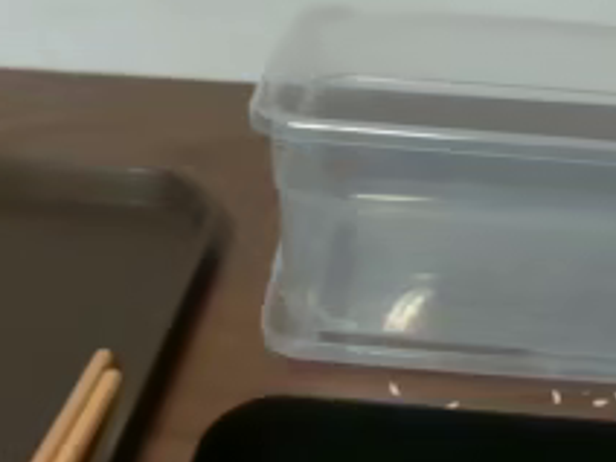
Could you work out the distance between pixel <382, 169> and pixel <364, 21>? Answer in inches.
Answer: 4.8 in.
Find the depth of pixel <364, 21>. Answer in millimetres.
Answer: 440 mm.
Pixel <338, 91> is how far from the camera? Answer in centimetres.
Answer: 37.2 cm.
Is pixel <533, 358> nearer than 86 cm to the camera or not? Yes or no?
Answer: Yes.
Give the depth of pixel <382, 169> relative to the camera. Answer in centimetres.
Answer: 34.3 cm.
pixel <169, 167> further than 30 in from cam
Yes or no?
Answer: No.
